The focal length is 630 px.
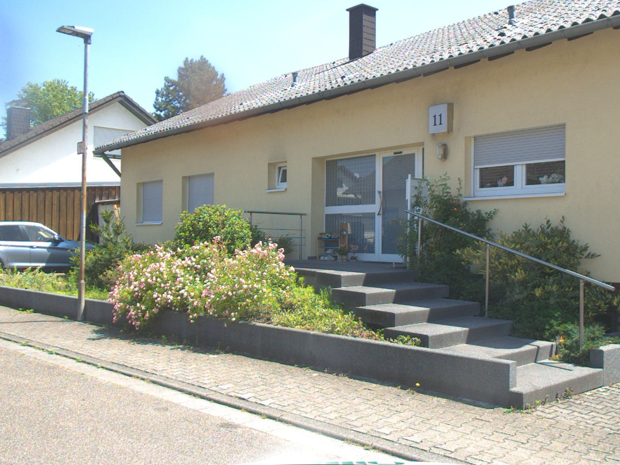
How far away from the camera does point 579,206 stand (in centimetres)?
858

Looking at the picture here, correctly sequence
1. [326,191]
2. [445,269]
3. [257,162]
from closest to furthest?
[445,269] < [326,191] < [257,162]

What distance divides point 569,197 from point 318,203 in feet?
18.1

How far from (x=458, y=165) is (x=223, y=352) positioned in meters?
4.81

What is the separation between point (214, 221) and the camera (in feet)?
35.5

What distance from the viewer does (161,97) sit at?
58.7 metres

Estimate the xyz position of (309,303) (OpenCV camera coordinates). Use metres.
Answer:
(-0.01, 0.87, 8.01)

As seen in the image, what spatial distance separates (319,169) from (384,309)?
238 inches

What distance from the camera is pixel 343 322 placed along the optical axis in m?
7.37

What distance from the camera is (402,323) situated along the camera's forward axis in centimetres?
722

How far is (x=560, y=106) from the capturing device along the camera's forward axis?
29.0 ft

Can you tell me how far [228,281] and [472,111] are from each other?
15.4 feet

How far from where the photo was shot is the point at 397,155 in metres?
11.6

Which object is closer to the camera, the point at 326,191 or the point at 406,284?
the point at 406,284

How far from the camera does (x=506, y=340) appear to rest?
7.09 m

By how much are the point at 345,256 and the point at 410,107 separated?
2.98m

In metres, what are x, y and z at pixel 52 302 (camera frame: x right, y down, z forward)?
(-4.81, 1.24, 11.79)

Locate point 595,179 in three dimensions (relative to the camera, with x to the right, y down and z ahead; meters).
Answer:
(3.89, -0.68, 8.43)

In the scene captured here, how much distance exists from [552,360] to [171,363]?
4.28 m

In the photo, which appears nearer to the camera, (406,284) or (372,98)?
(406,284)

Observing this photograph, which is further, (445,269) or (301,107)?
(301,107)

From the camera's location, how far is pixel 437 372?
615 centimetres

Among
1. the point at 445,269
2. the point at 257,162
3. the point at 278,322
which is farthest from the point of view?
the point at 257,162
